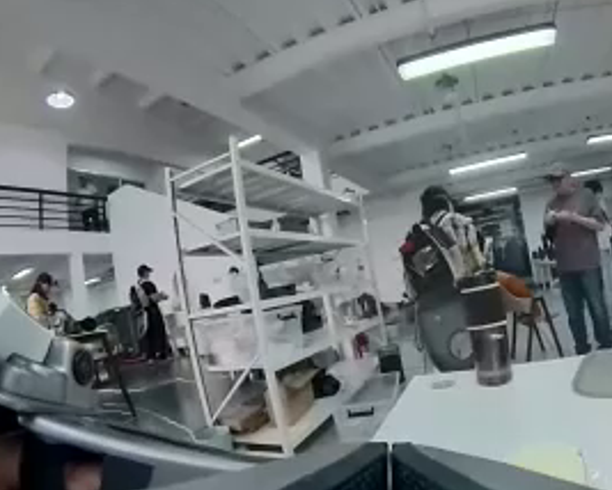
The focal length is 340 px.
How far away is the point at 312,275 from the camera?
2.98 metres

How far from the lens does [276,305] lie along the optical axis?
2.11 metres

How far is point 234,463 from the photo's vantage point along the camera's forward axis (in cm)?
13.0

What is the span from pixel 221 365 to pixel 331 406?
0.84 meters

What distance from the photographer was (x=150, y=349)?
17.665ft

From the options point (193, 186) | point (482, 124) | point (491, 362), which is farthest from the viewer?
point (482, 124)

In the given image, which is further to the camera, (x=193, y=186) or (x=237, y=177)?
(x=193, y=186)

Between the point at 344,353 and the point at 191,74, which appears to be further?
the point at 344,353

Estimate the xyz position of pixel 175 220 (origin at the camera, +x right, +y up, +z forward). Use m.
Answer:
(-0.886, 0.166, 2.384)

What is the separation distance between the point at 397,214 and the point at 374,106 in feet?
7.95

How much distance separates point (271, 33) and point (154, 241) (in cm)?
561.6

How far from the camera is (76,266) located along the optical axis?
725.9 cm

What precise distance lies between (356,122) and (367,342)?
2718mm

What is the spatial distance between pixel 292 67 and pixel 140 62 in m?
1.10

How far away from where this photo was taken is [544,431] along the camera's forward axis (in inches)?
16.03

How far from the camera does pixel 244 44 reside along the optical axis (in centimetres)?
261.2

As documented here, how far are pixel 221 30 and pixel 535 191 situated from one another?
5322mm

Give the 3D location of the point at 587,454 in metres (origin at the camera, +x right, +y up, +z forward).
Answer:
(0.360, -0.281, 0.311)

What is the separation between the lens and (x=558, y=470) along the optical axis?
0.892 ft

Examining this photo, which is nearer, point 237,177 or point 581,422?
point 581,422

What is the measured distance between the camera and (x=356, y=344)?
3989mm

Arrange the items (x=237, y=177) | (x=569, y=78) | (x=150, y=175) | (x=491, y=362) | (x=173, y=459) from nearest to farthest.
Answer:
(x=173, y=459) < (x=491, y=362) < (x=237, y=177) < (x=569, y=78) < (x=150, y=175)

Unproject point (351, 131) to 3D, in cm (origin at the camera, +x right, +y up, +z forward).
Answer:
(55.9, 149.1, 444.2)
